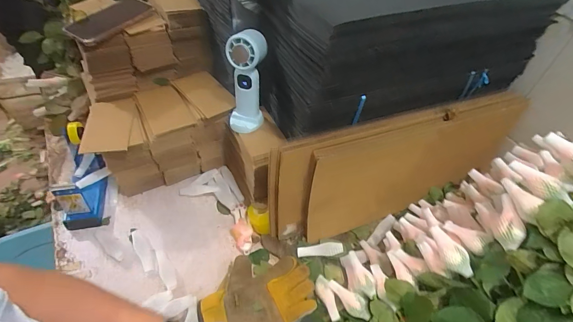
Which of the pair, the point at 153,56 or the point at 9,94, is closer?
the point at 153,56

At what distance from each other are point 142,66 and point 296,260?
498 mm

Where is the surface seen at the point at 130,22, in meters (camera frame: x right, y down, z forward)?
(-0.310, -0.275, 0.647)

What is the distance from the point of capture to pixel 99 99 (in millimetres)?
666

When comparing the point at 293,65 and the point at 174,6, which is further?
the point at 174,6

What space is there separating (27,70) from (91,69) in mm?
1666

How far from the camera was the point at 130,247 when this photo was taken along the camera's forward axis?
0.622 m

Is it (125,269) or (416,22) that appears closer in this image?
(416,22)

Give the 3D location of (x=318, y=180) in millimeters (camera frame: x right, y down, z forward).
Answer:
(57, 36, 585)

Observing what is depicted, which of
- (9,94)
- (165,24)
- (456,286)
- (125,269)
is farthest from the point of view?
(9,94)

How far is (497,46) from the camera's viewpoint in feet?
2.011

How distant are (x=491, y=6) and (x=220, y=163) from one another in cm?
60.0

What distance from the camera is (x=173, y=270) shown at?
0.596 metres

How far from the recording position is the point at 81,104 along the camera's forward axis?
784mm

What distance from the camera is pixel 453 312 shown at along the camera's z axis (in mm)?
465

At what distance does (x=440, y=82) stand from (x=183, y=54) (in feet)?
1.757

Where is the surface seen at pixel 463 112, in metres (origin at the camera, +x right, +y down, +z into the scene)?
(0.366, -0.101, 0.674)

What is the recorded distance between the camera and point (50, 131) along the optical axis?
2.636 ft

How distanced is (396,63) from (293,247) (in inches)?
15.21

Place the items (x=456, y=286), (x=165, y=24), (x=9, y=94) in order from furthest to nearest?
(x=9, y=94) → (x=165, y=24) → (x=456, y=286)

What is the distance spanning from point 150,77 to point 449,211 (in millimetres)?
666

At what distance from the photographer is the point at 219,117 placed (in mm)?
674

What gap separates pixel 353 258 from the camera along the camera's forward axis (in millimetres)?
588
